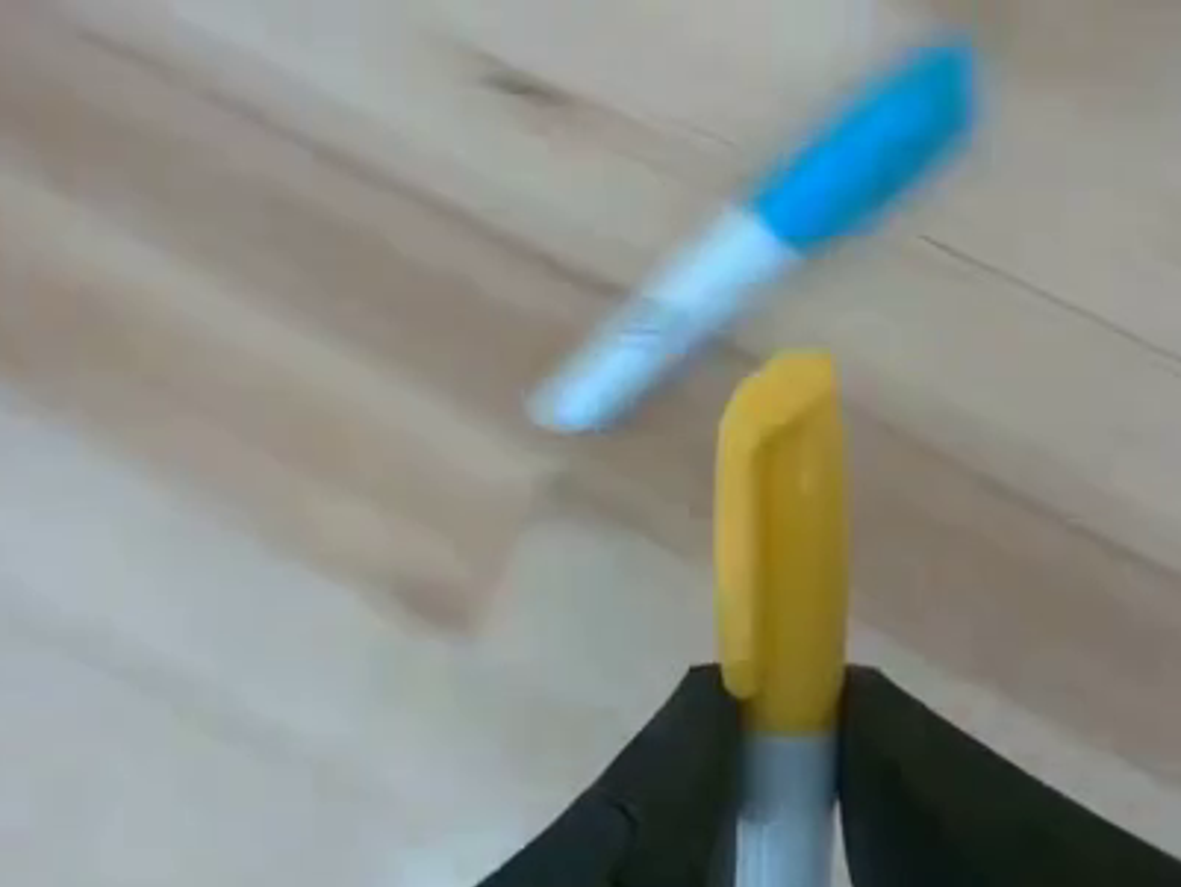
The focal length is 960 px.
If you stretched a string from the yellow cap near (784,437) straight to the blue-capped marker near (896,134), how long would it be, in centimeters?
7.6 centimeters
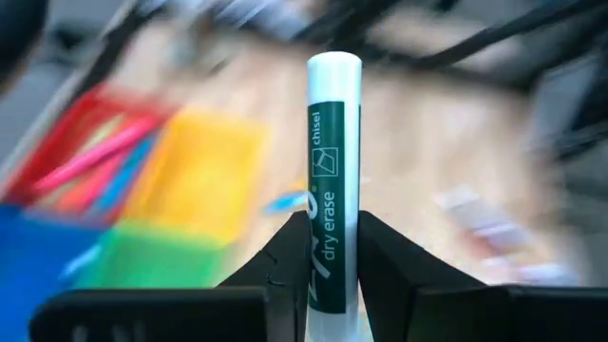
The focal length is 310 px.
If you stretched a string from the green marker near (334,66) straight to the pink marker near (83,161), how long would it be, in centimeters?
38.4 centimeters
